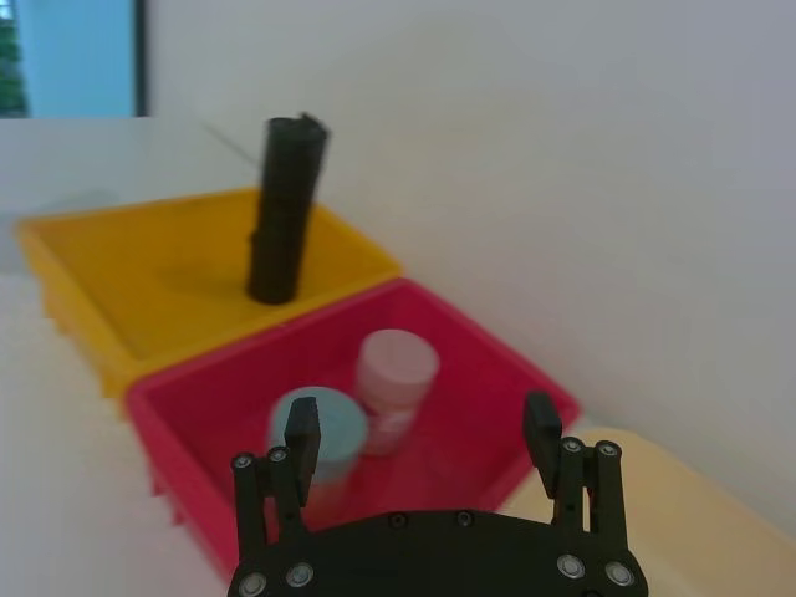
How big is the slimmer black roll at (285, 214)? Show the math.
True size ≈ 16.3 cm
Opposite edges: (273, 303), (300, 117)
Size in the image = √((300 - 273)² + (303 - 117)²) = 188 px
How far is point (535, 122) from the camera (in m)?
0.42
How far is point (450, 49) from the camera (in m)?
0.45
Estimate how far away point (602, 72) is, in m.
0.37
